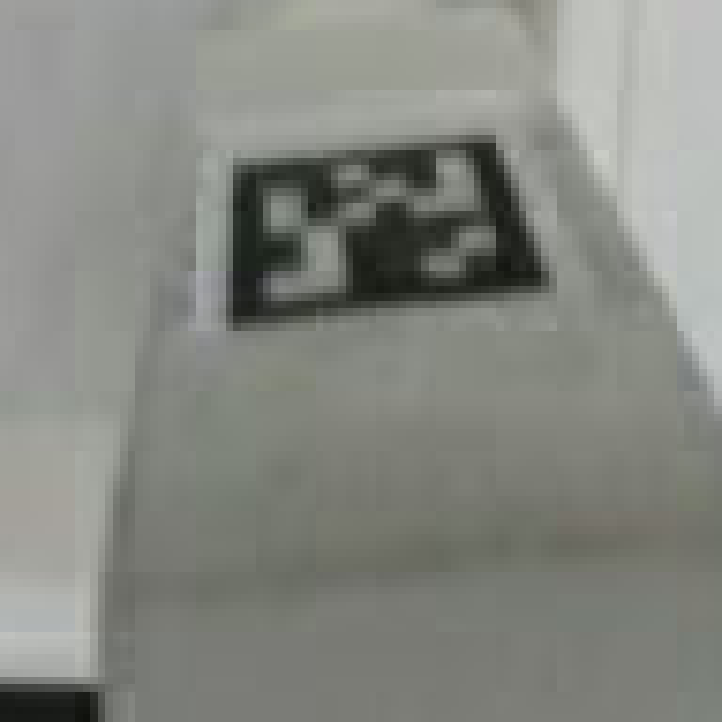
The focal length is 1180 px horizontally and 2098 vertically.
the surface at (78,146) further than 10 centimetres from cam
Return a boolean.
true
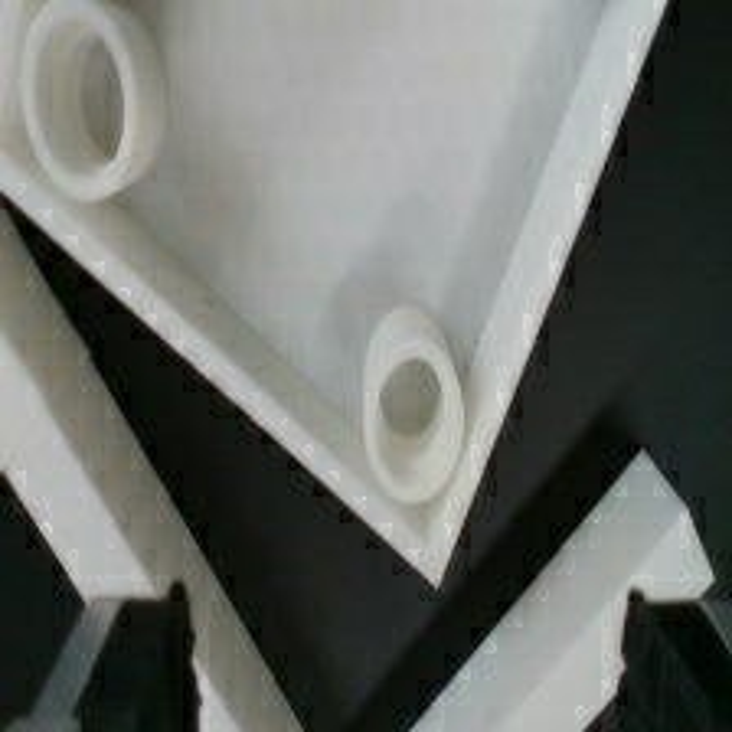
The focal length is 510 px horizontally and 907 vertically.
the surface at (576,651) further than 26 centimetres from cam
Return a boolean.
false
